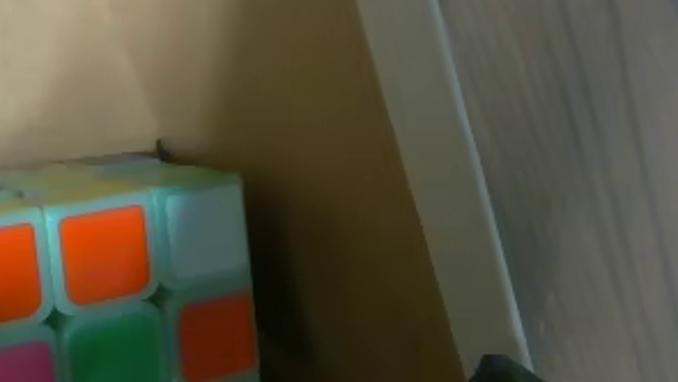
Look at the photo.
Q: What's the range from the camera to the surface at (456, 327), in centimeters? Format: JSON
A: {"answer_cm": 11.6}
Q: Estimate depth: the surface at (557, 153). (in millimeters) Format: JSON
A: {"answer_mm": 274}
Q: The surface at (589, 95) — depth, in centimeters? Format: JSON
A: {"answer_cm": 28.1}
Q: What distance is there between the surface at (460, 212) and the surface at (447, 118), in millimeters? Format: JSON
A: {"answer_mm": 14}
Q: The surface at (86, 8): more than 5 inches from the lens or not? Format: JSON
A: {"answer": true}
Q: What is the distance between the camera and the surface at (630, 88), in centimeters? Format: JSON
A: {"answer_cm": 29.3}
